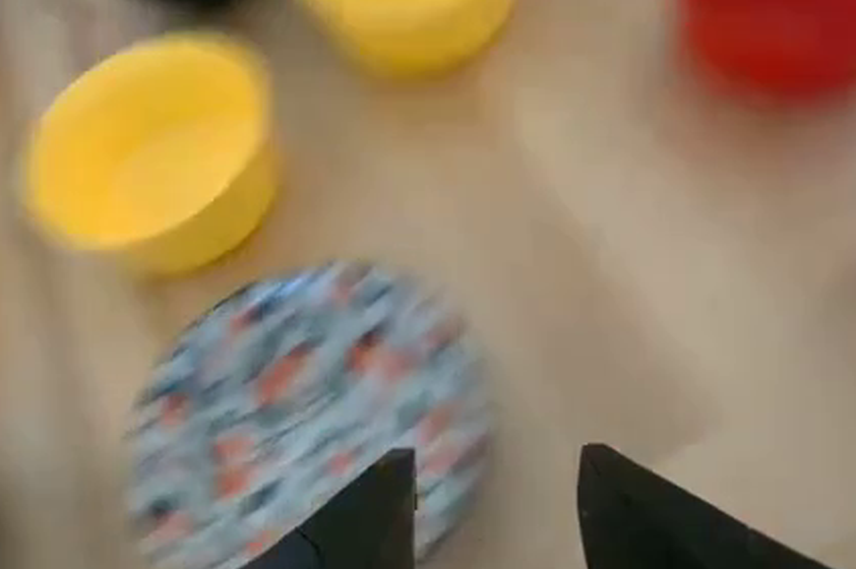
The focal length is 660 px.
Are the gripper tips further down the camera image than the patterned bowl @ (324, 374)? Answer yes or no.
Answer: Yes
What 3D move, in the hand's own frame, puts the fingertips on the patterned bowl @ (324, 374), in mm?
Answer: 51 millimetres to the left / 39 millimetres down / 139 millimetres forward
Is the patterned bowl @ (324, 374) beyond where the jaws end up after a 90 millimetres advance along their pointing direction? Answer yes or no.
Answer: Yes
